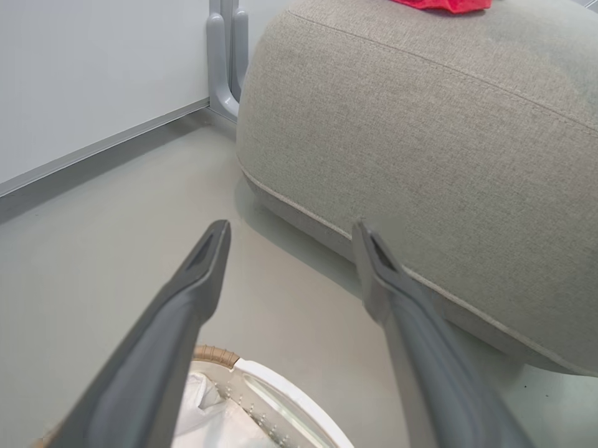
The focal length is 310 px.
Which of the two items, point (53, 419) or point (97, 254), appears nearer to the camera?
point (53, 419)

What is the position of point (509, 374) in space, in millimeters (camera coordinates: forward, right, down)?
(442, 302, 216)

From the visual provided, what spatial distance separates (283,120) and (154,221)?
288 millimetres

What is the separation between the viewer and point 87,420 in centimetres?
4.9

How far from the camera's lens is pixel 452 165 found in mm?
279

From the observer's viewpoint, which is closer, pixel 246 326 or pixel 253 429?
pixel 253 429

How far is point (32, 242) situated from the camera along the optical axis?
0.417 m

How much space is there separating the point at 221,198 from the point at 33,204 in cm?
30.6

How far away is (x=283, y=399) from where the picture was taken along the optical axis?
218 mm

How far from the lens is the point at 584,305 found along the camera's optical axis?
0.285 m

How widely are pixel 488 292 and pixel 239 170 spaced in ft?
1.524

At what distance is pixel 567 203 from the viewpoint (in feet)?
0.832

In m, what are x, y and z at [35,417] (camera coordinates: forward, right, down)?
(0.295, -0.277, 0.205)

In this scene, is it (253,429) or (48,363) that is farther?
(48,363)

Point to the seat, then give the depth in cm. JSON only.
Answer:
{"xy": [476, 155], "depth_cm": 26.7}

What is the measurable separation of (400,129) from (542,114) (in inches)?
4.34

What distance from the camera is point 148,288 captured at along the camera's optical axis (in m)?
0.412

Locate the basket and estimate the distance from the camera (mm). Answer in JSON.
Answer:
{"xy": [282, 397], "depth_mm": 219}

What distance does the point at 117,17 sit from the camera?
1.296ft
